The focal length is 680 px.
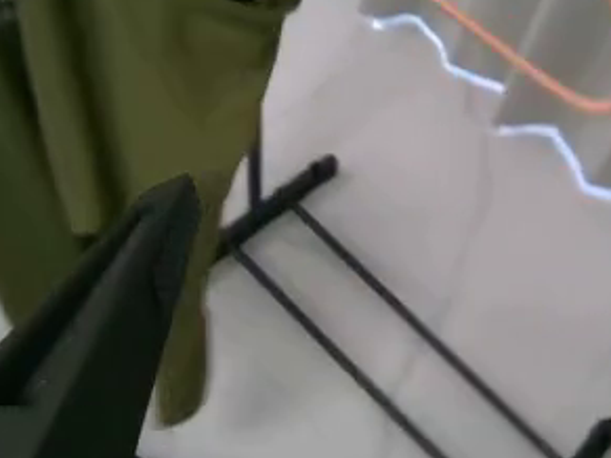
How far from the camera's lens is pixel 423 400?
1.171 m

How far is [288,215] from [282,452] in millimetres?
442

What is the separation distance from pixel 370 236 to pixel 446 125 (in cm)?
33.4

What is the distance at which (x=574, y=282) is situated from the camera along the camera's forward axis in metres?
1.293

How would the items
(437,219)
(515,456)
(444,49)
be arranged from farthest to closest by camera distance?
(444,49) → (437,219) → (515,456)

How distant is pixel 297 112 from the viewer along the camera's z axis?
57.37 inches

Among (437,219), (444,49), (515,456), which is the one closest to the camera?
(515,456)

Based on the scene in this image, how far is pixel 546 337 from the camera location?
1237 millimetres

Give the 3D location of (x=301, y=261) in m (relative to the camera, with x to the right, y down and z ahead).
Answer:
(-0.002, 0.059, 1.290)

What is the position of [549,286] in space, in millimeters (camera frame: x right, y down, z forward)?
(480, 113, 1288)

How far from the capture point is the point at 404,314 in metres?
1.236

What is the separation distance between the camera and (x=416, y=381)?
1.188 meters

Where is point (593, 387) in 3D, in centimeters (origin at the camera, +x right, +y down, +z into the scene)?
(52.8, 29.2, 119.2)

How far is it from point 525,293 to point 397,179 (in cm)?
34.5

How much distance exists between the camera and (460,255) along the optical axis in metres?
1.310

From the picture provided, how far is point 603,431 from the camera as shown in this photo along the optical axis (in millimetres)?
1128

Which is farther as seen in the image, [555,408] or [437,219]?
[437,219]

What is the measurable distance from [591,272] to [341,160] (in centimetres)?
55.7

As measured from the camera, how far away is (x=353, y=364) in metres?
1.196

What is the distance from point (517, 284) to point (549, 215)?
18.6 cm

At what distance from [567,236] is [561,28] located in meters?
0.418

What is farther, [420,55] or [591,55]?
[420,55]

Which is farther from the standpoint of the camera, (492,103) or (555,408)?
(492,103)
